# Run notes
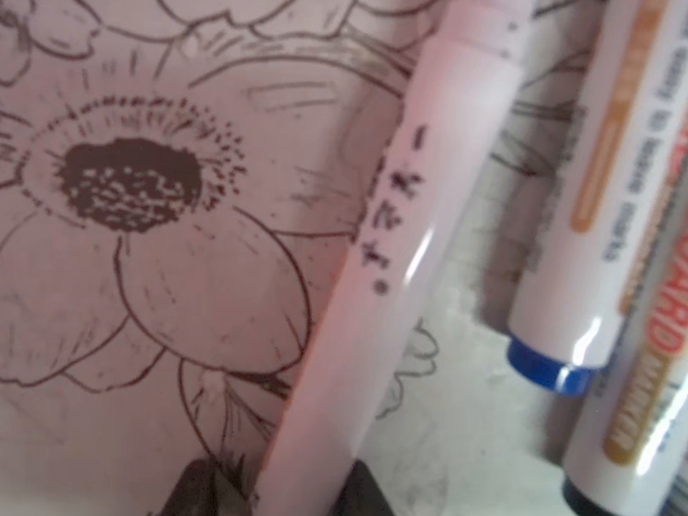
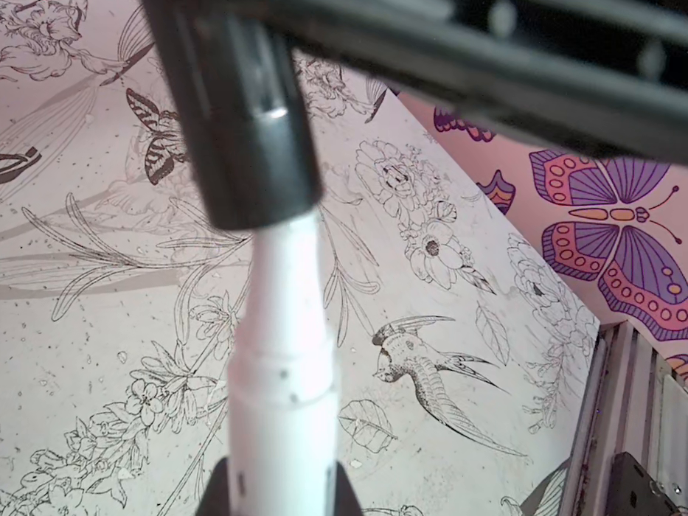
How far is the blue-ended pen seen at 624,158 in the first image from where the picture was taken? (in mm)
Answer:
I'd say 71 mm.
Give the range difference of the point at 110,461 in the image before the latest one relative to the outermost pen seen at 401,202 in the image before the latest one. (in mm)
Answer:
The point at 110,461 in the image before the latest one is 23 mm farther back.
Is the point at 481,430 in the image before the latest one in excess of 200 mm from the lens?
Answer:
nope
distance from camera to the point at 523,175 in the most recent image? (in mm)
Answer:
Roughly 670 mm from the viewpoint.
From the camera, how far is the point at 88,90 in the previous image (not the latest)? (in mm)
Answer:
The depth is 69 mm.
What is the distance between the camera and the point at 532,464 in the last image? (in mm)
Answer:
It's roughly 448 mm from the lens.
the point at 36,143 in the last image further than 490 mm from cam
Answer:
nope
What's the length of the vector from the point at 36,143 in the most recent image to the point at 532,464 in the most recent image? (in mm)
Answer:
Just about 445 mm.
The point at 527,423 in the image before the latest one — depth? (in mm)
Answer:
I'd say 100 mm.
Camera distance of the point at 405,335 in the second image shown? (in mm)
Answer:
Its depth is about 431 mm.
